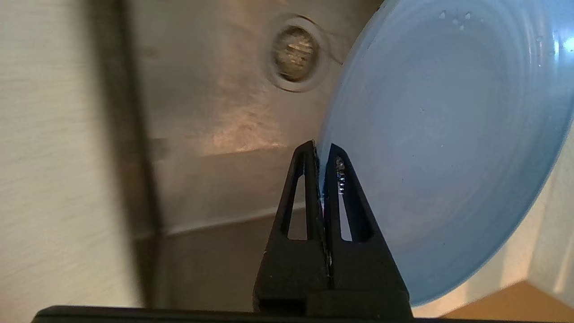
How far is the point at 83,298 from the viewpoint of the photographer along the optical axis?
0.223 meters

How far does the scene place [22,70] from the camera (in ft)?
0.577

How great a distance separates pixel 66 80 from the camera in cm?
18.6

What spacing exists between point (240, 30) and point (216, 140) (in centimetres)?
16.4

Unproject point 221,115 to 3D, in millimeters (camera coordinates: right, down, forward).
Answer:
(-100, -75, 441)

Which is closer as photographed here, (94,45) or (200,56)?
(94,45)

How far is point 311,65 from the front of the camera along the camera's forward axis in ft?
1.611

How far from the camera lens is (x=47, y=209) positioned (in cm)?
19.9

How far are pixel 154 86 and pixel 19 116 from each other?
21.7cm

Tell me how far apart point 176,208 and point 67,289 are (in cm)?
23.1

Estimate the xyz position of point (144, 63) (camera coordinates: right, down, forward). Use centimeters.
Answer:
(-18.4, -13.1, 37.1)

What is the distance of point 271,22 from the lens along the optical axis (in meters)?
0.437

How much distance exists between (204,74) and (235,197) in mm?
200

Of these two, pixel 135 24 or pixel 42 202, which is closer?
pixel 42 202

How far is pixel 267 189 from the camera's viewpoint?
511 millimetres

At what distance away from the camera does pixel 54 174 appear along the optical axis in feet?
0.644

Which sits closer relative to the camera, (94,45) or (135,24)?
(94,45)

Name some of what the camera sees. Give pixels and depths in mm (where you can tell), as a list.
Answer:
- plate (439, 148)
- drain (294, 52): 470 mm
